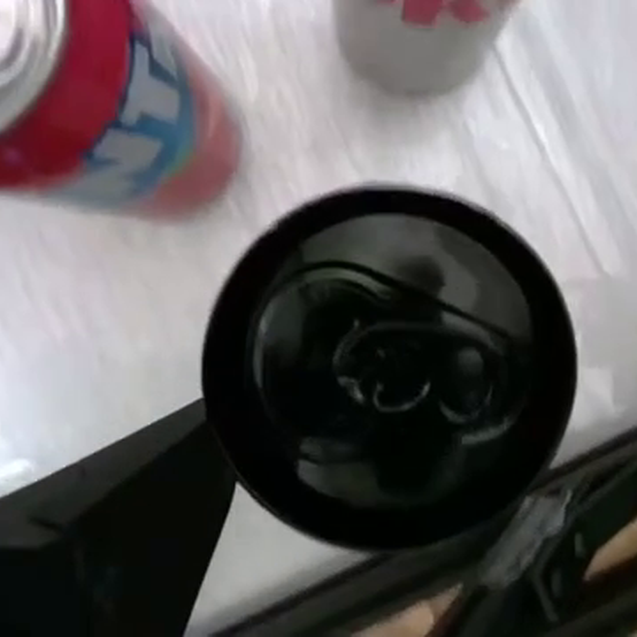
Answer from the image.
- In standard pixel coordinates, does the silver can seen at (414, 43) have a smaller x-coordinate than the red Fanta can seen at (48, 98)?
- no
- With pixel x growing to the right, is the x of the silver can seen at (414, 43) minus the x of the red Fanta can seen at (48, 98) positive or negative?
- positive
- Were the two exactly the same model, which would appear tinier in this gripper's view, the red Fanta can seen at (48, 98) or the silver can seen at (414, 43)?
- the silver can
